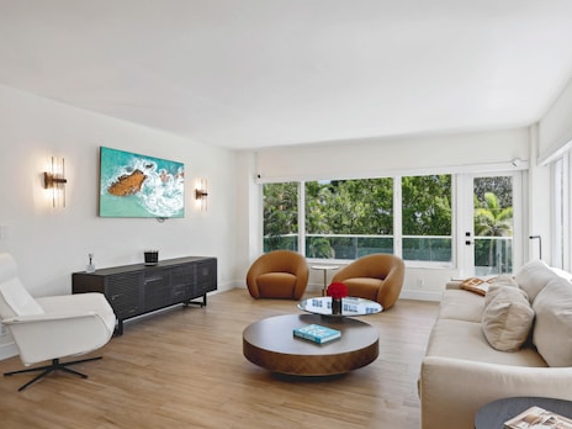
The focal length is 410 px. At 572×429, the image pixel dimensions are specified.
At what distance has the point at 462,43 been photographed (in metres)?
2.81

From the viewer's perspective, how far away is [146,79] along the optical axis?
356 cm

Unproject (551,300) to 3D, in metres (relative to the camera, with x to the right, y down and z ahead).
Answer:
(1.58, 0.51, 2.40)

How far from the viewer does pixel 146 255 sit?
5095 millimetres

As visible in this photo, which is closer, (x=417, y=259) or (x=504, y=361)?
(x=504, y=361)

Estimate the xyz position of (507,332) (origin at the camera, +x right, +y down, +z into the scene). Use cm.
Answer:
(134, 71, 245)

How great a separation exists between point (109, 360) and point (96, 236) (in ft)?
5.29

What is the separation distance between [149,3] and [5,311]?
7.62ft

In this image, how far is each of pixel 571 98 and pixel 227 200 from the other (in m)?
5.09

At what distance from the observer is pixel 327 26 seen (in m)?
2.57

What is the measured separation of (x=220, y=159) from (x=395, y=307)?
3.69 metres

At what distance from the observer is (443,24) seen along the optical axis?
2524 mm

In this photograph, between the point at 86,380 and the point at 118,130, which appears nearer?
the point at 86,380

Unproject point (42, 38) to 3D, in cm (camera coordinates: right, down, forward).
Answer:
(-164, -119, 276)

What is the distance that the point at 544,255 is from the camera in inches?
204

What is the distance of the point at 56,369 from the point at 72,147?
2.30 m

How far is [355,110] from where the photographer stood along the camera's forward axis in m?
4.53

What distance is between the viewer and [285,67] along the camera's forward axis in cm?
326

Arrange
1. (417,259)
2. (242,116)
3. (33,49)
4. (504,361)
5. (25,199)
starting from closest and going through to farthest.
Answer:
(504,361), (33,49), (25,199), (242,116), (417,259)

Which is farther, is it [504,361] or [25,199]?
[25,199]

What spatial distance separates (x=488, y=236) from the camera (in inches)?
230

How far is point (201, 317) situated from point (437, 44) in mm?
3999

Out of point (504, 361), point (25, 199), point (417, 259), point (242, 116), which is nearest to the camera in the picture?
point (504, 361)
